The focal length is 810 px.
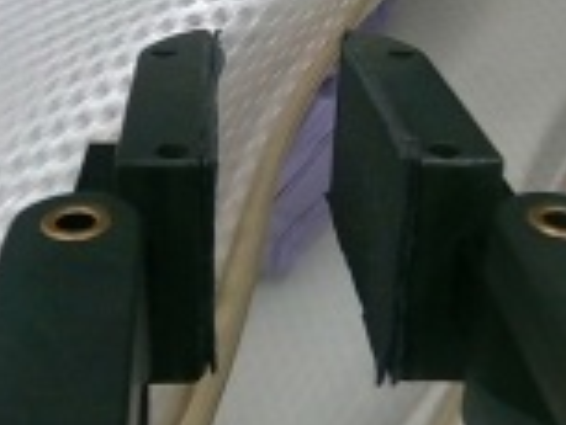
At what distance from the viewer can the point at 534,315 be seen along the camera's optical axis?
0.215 ft

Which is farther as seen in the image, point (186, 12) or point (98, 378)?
point (186, 12)

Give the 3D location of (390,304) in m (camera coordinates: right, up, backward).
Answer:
(0.010, -0.009, -0.082)

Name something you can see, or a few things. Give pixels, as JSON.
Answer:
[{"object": "beige rim cord", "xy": [238, 286]}]

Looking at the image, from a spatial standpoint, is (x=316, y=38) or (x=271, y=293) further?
(x=271, y=293)

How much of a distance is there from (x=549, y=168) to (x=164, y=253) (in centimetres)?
14.0

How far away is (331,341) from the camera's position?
0.595ft

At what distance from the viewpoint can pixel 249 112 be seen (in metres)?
0.126

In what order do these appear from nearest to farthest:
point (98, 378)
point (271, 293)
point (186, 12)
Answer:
point (98, 378), point (186, 12), point (271, 293)

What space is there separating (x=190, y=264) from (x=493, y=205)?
0.103 ft

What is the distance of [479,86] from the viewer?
0.219 metres

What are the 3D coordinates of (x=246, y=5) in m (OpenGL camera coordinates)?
(-0.006, 0.032, -0.123)

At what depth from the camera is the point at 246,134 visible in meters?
0.126

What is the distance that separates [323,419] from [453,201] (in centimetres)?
10.6

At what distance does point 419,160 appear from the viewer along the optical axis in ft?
0.246

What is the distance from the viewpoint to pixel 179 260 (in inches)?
3.35

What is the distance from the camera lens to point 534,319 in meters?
0.065
